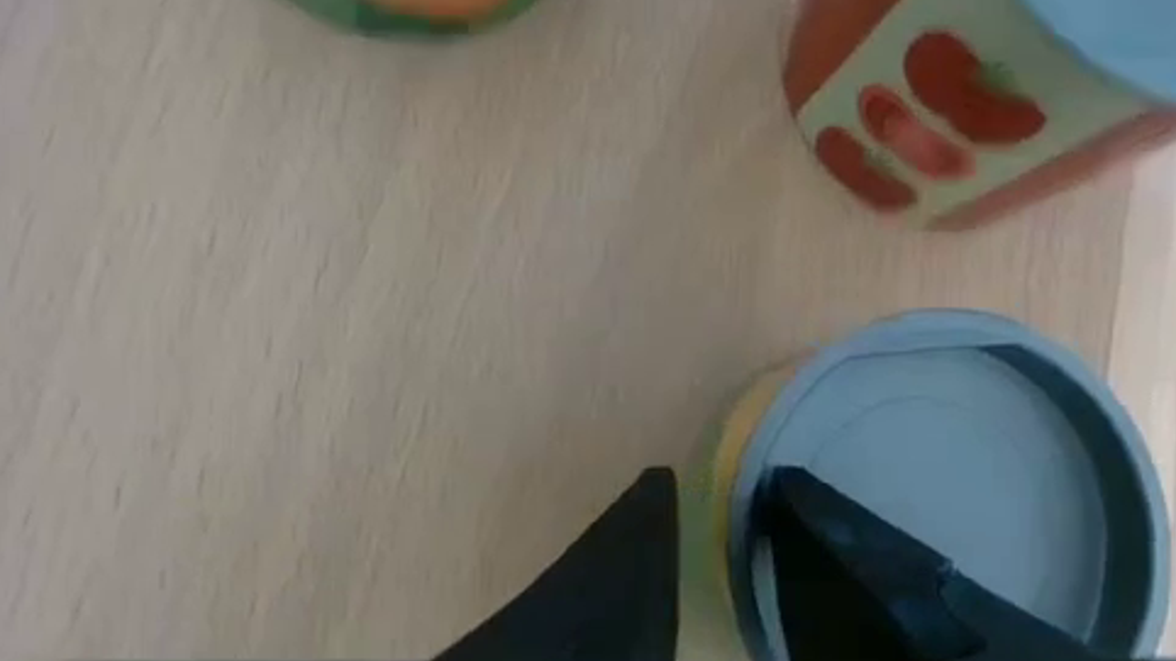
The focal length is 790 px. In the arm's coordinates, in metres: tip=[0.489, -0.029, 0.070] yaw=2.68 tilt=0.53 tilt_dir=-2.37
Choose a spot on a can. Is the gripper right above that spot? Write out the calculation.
Can: pixel (1018, 47)
Where the gripper would land: (727, 494)
Offset right in the picture ~ 0.028 m
Offset up in the picture ~ 0.055 m
Picture right, in the arm's axes = (cos(yaw), sin(yaw)) = (cos(2.68), sin(2.68)) = (-0.895, 0.445)
Picture up, in the arm's axes = (-sin(yaw), cos(yaw)) = (-0.445, -0.895)
Move = offset right * picture right + offset up * picture up = 0.028 * (-0.895, 0.445) + 0.055 * (-0.445, -0.895) = (-0.050, -0.037) m
Goal = tip + move = (0.489, -0.029) + (-0.050, -0.037) = (0.439, -0.066) m
Distance to move = sqrt((-0.050)**2 + (-0.037)**2) = 0.062 m
Lined up (within 0.02 m)? 0.062 >= 0.02, so no
